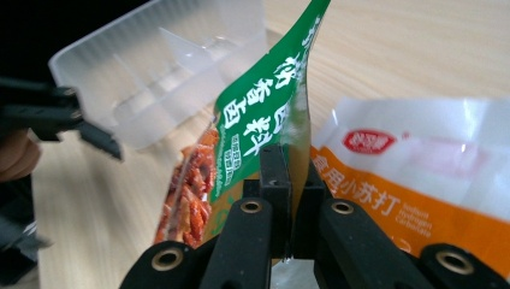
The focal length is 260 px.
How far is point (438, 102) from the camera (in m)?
0.166
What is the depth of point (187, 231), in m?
0.205
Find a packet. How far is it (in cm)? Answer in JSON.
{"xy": [411, 155], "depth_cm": 16.8}
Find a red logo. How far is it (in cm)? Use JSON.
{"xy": [368, 141], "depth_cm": 20.1}
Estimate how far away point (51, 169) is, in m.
0.330
